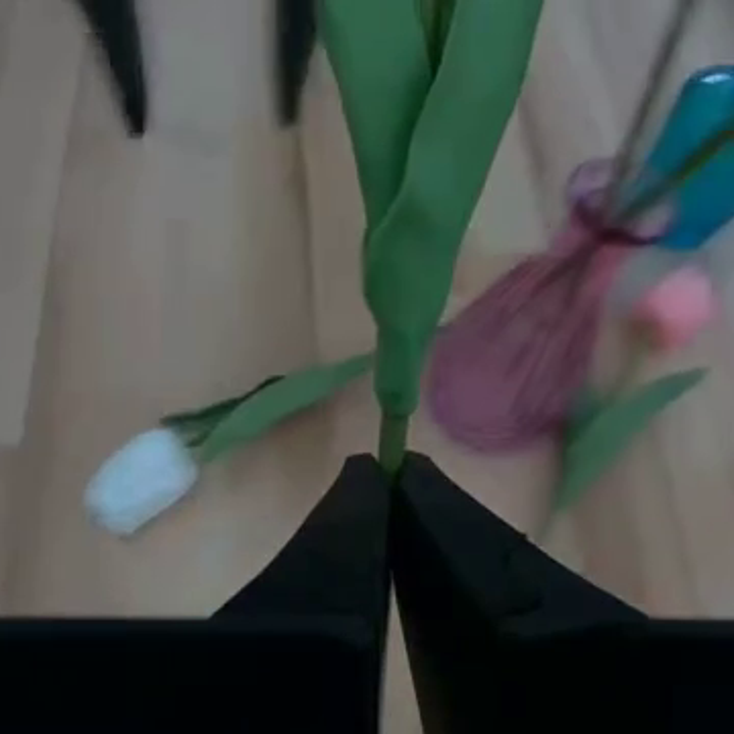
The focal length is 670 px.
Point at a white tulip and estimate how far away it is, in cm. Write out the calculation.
Position in the image: (147, 476)
Opposite edges: (91, 517), (184, 447)
Apparent size = √((184 - 91)² + (517 - 447)²) = 116 px
Physical size ≈ 4.8 cm
Distance from the camera = focal length × physical size / apparent size = 670 × 4.8 / 116 = 27.7 cm
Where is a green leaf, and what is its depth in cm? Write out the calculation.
Position in the image: (306, 386)
Opposite edges: (201, 445), (360, 355)
Apparent size = √((360 - 201)² + (445 - 355)²) = 183 px
Physical size ≈ 8.9 cm
Distance from the camera = focal length × physical size / apparent size = 670 × 8.9 / 183 = 32.6 cm
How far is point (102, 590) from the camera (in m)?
0.272
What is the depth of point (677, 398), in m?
0.332
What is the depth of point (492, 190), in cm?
38.4
